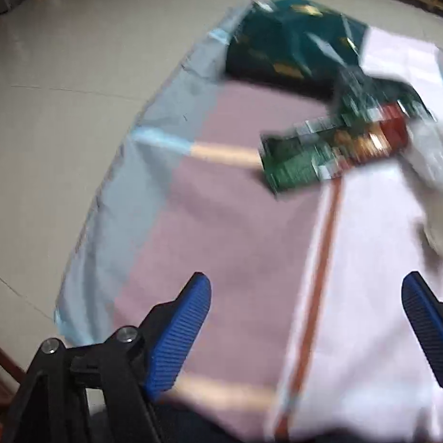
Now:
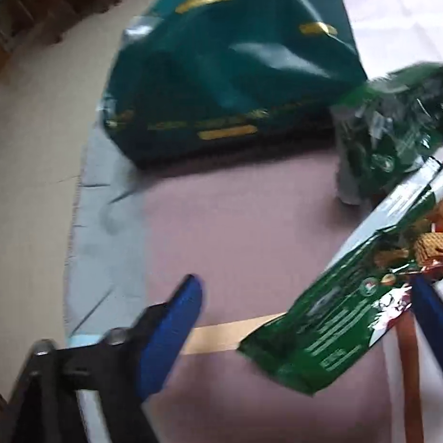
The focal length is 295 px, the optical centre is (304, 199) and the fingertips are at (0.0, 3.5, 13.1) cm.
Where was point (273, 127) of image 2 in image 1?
[309, 78]
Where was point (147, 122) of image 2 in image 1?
[250, 48]
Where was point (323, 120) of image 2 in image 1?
[333, 82]
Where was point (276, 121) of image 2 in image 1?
[312, 76]
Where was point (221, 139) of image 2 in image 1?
[281, 73]
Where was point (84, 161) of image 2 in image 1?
[189, 56]
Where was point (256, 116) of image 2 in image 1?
[304, 69]
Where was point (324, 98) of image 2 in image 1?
[337, 70]
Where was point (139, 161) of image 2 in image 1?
[228, 67]
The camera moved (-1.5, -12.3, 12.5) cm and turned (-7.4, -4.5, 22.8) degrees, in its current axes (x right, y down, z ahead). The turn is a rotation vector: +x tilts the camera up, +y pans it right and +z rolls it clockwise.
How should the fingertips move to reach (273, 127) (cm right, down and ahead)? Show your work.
In image 1: (309, 78)
Lens distortion: too large to triangulate
Estimated depth ≈ 14.9 cm
Right of the camera = (x - centre x) × depth / focal length = (273 - 304) × 14.9 / 295 = -1.6 cm
Down from the camera = (y - centre y) × depth / focal length = (127 - 199) × 14.9 / 295 = -3.6 cm
Offset = (right, down, depth) - fingertips = (-1.6, -3.6, 14.9) - (0.0, 3.5, 13.1) = (-1.6, -7.1, 1.8) cm
If I closed now, would that point be between the fingertips? no
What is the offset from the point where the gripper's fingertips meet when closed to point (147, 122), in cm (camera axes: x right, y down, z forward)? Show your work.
In image 1: (250, 48)
Lens distortion: too large to triangulate
Estimated depth ≈ 13.8 cm
Right of the camera ≈ -8.5 cm
Down from the camera ≈ -4.1 cm
Offset = (right, down, depth) - fingertips = (-8.5, -4.1, 13.8) - (0.0, 3.5, 13.1) = (-8.5, -7.6, 0.7) cm
If I closed now, would that point be between the fingertips? no
